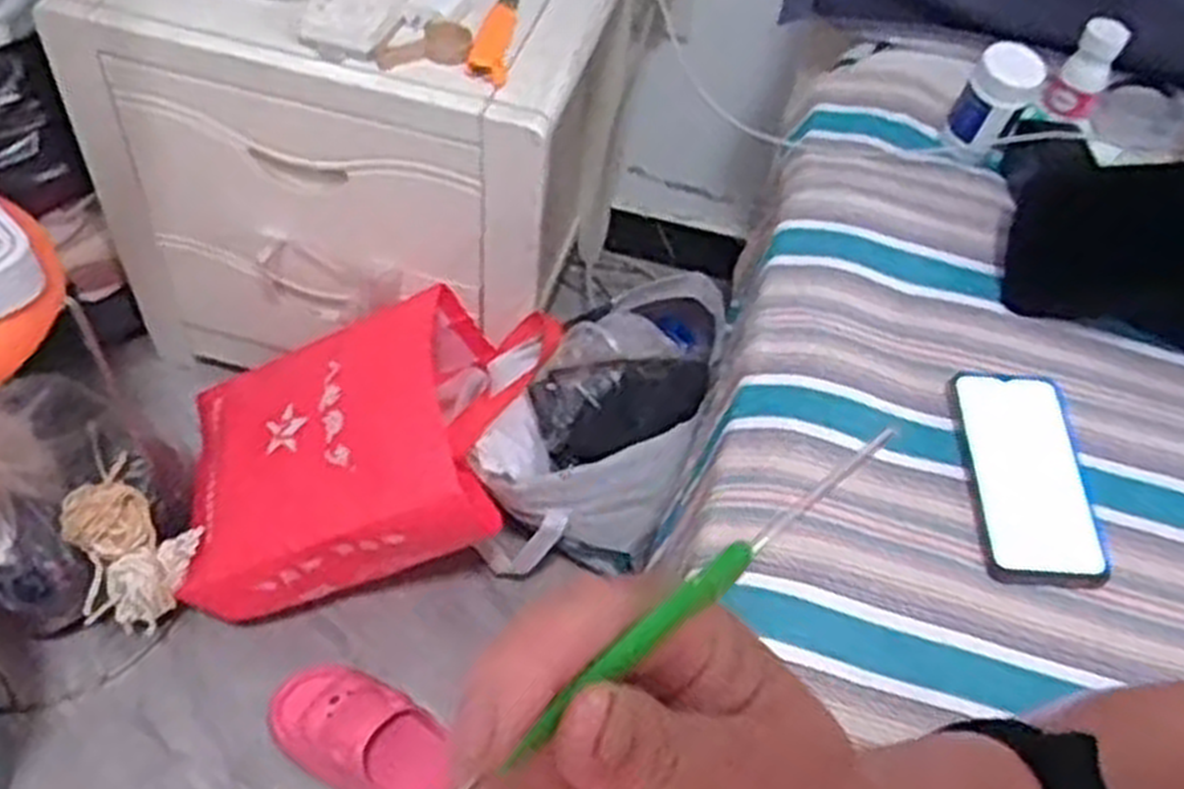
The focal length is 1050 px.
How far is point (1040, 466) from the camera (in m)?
0.678
